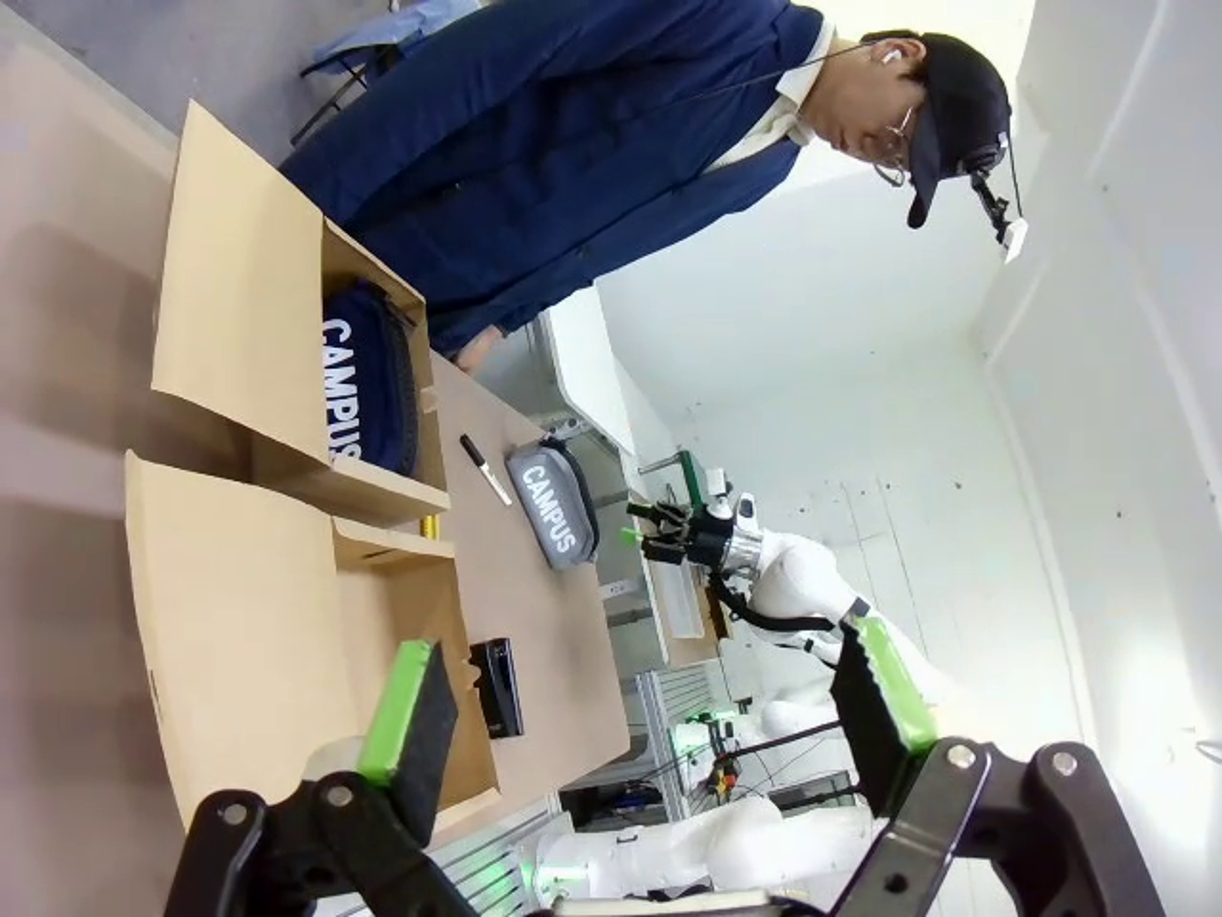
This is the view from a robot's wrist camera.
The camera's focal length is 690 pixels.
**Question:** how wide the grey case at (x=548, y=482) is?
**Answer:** I'd estimate 0.102 m.

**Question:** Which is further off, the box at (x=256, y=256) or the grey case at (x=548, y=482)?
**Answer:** The grey case is further away.

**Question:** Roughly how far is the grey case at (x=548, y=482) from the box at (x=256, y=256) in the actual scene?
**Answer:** ~0.678 m

